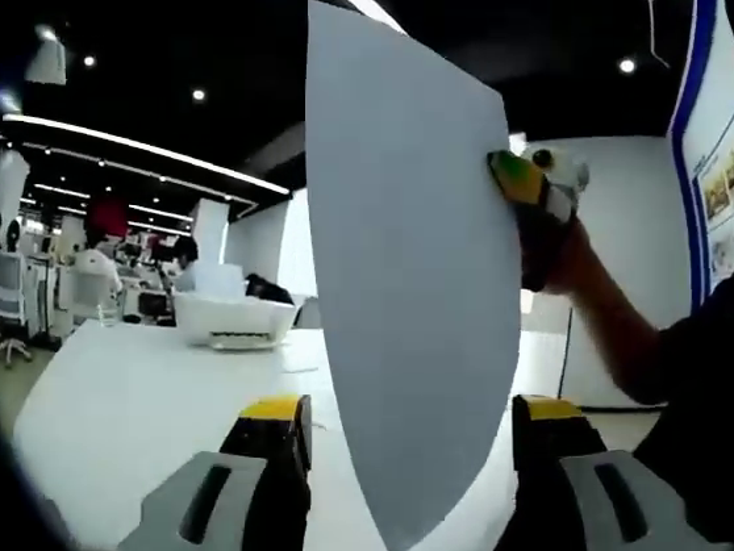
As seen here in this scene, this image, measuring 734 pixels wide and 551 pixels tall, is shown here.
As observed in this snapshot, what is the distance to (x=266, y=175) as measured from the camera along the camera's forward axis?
14.581 feet

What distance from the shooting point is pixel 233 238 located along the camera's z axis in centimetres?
669.1

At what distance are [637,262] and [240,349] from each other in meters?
2.718

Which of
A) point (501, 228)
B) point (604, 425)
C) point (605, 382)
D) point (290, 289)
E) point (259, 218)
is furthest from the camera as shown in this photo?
point (259, 218)

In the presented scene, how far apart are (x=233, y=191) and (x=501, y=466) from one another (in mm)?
5987

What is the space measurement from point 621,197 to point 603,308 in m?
2.461

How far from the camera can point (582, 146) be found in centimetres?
184.0

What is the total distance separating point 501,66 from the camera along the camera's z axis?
5.469ft

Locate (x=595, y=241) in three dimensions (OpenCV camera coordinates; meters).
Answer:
(1.920, -0.285, 1.753)

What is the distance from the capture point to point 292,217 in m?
4.865

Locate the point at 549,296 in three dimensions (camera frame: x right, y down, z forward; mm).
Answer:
(1548, 192, 2001)

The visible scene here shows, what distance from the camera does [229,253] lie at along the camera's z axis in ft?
22.141

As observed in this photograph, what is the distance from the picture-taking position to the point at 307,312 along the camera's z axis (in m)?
2.038

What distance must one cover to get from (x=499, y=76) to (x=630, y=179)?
1.548 metres

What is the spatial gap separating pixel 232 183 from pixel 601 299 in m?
5.690

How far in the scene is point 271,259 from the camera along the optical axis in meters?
5.137

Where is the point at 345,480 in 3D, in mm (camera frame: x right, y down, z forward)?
(-33, 227, 246)

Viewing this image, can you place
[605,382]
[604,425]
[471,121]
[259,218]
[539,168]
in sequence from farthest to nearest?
[259,218]
[605,382]
[604,425]
[539,168]
[471,121]

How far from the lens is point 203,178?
177.03 inches

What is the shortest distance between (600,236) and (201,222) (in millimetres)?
6423

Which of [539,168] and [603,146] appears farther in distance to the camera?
[603,146]

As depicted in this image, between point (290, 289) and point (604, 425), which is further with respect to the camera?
point (290, 289)

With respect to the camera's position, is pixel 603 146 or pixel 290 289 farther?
pixel 290 289
